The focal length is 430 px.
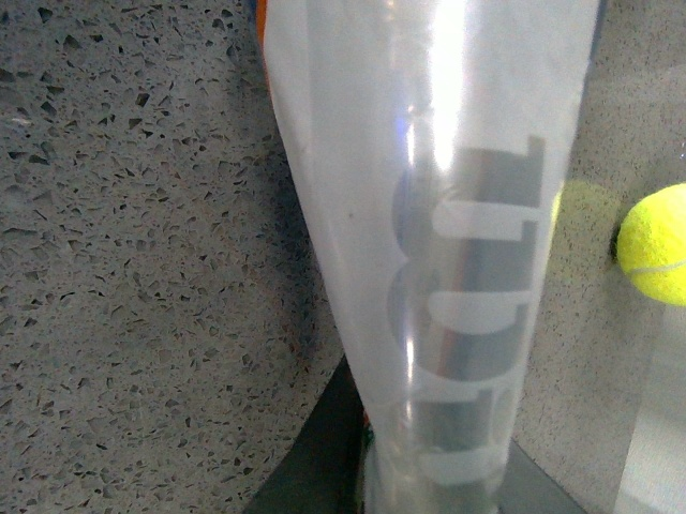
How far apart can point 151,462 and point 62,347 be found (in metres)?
0.038

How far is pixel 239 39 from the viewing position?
0.346 feet

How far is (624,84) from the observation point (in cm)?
23.6

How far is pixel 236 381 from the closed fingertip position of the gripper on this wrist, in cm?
4.4

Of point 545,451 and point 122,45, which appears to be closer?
point 122,45

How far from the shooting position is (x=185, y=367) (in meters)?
0.111

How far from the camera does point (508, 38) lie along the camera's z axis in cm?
6.0

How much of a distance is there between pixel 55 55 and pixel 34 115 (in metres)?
0.013

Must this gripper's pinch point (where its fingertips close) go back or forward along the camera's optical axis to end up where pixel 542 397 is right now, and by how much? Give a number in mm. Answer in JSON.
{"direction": "forward", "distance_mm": 134}

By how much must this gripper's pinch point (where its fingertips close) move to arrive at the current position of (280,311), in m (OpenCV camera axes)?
(-0.026, -0.008, 0.025)

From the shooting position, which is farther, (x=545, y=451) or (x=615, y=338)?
(x=615, y=338)

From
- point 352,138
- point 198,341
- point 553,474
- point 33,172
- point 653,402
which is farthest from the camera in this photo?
point 653,402

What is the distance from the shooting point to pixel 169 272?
10.5 centimetres

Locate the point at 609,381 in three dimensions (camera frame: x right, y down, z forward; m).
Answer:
(0.183, 0.082, 0.291)

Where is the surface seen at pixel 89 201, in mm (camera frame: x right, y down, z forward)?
(-55, -13, 92)

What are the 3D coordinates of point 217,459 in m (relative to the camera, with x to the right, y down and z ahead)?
(-0.036, 0.056, 0.120)

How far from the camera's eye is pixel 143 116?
3.75 inches

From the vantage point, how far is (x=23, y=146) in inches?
3.30

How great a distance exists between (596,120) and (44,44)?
0.239 metres

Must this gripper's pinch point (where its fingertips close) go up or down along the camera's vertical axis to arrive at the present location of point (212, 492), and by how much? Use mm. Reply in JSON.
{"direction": "down", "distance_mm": 43}

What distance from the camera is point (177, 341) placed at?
0.355 feet

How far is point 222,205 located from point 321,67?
2.12 inches

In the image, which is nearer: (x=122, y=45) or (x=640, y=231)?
(x=122, y=45)

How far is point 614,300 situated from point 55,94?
0.999ft

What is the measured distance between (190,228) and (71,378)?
0.043 metres

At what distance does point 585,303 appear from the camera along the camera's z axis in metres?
0.248

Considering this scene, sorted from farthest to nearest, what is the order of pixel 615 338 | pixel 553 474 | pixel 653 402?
1. pixel 653 402
2. pixel 615 338
3. pixel 553 474
